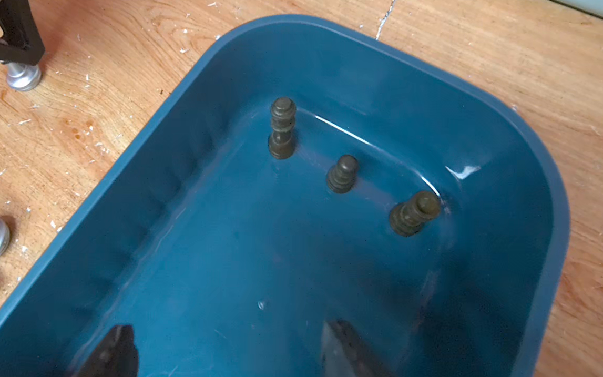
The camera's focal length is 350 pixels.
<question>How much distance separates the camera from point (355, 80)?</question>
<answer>0.198 meters or so.</answer>
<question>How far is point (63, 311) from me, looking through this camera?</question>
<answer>I'd estimate 0.154 meters.</answer>
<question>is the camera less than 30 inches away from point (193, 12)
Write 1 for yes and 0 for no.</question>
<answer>1</answer>
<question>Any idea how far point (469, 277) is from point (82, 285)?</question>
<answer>Roughly 0.185 meters.</answer>
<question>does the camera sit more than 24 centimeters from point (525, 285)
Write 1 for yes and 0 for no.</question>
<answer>0</answer>
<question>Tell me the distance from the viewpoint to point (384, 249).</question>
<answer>That's 0.213 meters.</answer>
